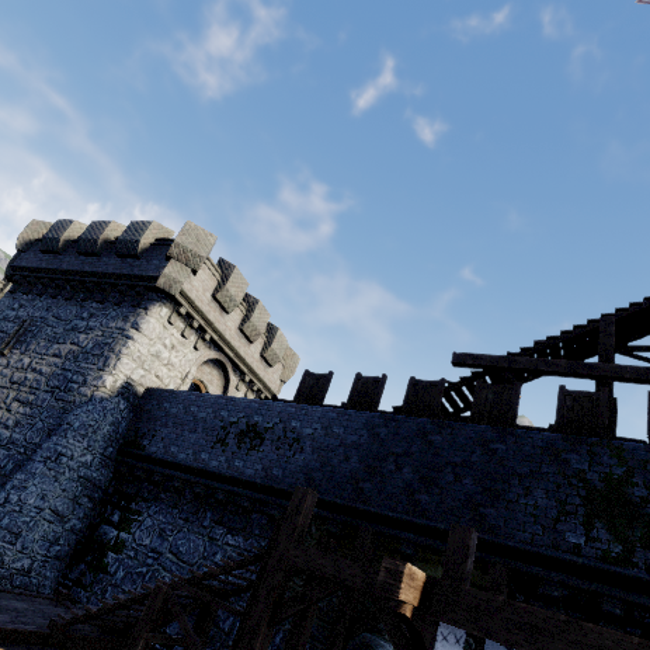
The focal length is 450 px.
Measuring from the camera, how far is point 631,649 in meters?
3.69

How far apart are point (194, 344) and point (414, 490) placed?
12.9 meters

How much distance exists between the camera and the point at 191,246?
1873 centimetres

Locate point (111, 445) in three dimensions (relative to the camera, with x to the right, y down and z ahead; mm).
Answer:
(-7579, 4351, 16093)

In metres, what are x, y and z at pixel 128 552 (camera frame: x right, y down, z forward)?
(-6.18, 7.22, 14.09)

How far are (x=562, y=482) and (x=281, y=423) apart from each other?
7732mm

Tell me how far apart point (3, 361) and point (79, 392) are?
5152 millimetres

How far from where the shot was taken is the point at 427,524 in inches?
387

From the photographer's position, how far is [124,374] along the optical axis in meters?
17.0

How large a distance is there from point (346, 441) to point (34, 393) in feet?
41.9

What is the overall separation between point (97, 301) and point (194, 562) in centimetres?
1167

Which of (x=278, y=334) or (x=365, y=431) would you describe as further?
(x=278, y=334)

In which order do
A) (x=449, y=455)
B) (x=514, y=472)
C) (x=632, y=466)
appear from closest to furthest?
1. (x=632, y=466)
2. (x=514, y=472)
3. (x=449, y=455)

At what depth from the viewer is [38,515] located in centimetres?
1384

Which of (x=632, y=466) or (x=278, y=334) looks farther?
(x=278, y=334)

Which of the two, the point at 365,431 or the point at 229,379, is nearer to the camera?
the point at 365,431

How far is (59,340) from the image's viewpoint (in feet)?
61.7

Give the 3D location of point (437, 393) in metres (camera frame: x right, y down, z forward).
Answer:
(3.25, 2.01, 12.76)

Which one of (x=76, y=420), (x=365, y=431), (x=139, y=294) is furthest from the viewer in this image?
(x=139, y=294)

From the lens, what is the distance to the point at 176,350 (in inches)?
759

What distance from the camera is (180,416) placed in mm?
15982

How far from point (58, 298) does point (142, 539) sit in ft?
39.3

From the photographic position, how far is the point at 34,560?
44.3 ft
